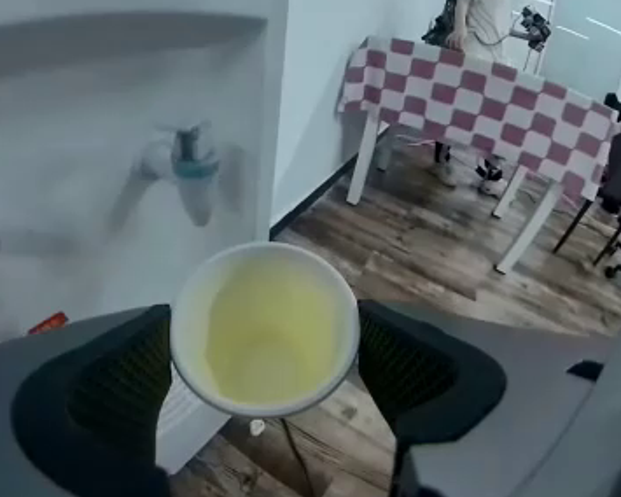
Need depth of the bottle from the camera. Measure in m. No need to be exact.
not in the image
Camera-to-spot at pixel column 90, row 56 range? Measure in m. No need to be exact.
about 0.06 meters
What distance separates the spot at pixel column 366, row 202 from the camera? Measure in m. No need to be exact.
about 1.25 meters
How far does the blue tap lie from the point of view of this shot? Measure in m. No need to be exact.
about 0.11 meters
